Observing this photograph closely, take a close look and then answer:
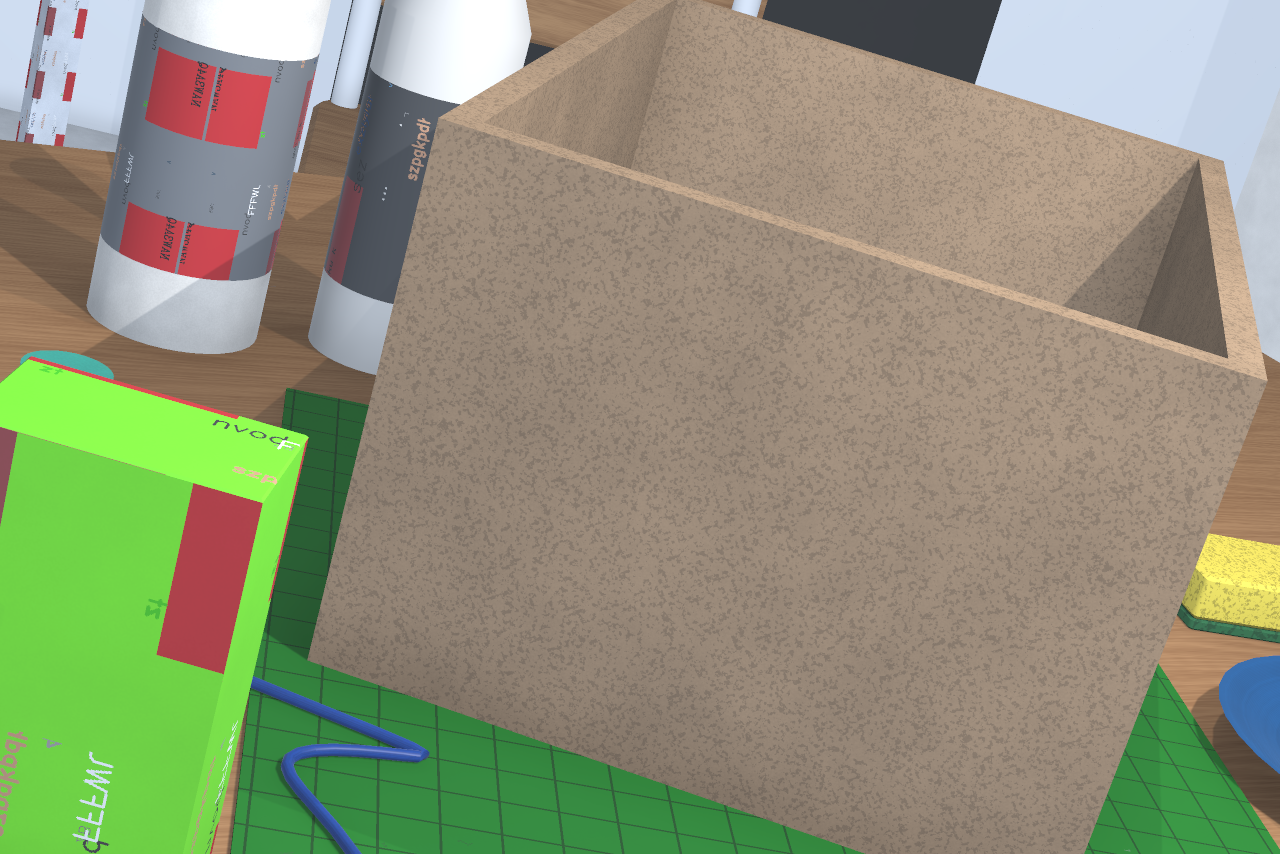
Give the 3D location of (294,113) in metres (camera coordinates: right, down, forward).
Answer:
(-0.171, -0.155, 1.128)

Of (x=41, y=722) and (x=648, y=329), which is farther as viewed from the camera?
(x=648, y=329)

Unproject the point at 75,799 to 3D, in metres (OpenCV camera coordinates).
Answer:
(-0.164, 0.108, 0.665)

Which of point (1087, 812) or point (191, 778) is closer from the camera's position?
point (191, 778)

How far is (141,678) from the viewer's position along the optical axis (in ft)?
2.131

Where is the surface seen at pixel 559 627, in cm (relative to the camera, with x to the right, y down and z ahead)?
(-3.0, 7.5, 85.4)

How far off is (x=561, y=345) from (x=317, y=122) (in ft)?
4.982

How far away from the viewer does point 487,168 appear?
80.7 centimetres

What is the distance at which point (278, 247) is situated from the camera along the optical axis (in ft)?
4.393

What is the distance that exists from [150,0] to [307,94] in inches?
3.46

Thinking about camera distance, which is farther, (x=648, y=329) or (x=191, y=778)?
(x=648, y=329)

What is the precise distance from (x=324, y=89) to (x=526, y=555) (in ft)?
9.588

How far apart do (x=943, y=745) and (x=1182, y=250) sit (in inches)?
13.20

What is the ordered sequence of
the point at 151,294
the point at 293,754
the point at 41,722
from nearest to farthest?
the point at 41,722 < the point at 293,754 < the point at 151,294

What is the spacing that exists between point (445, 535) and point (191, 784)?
21.1 centimetres

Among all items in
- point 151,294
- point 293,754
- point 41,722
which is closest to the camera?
point 41,722

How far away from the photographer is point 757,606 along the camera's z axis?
835 millimetres

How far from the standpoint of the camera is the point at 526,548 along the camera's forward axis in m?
0.847

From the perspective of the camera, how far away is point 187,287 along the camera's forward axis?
1134mm

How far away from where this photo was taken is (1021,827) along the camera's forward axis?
0.840 meters

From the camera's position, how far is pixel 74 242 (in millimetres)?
1254

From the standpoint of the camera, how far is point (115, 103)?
3656 millimetres

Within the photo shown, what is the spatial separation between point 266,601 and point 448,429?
0.164m
